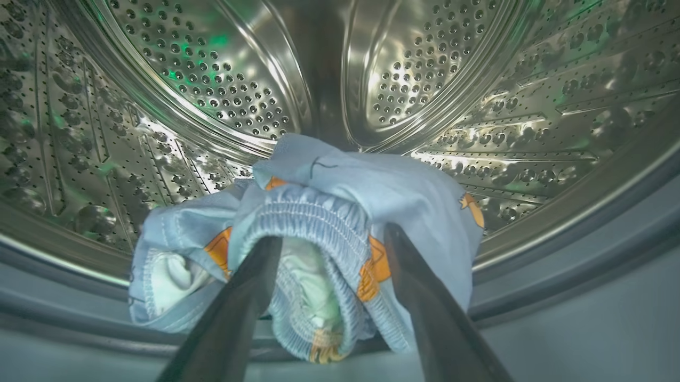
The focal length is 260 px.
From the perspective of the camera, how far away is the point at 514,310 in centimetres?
11.9

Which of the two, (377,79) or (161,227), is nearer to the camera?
(161,227)

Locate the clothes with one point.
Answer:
(373, 180)

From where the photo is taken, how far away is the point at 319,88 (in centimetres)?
31.9

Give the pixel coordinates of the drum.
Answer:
[213, 80]

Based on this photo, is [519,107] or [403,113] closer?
[519,107]

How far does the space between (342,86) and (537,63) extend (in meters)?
0.203

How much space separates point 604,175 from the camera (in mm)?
123

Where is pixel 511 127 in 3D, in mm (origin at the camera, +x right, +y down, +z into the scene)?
(178, -66, 264)

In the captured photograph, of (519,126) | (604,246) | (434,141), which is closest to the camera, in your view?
(604,246)

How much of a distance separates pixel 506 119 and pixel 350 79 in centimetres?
17.8

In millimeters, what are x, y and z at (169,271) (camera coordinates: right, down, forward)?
(-81, 39, 124)

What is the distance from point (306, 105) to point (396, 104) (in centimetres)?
11.7

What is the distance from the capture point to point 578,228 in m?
0.120

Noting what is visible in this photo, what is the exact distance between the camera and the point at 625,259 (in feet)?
0.327

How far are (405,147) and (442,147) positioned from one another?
0.156 ft

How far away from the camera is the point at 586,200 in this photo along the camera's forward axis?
0.122 metres

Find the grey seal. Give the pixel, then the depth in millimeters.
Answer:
(586, 266), 109 millimeters

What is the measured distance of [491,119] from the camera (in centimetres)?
28.6

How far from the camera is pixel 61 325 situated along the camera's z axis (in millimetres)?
101
